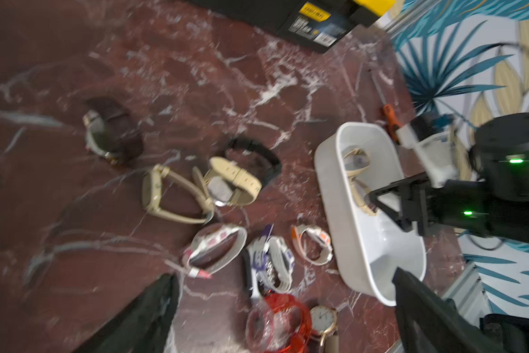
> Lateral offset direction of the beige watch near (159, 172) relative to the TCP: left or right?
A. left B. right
A
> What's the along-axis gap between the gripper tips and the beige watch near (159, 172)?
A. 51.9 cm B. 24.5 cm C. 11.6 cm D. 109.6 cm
C
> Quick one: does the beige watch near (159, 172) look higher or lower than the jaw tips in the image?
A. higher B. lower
A
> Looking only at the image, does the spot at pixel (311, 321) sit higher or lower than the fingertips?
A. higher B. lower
B
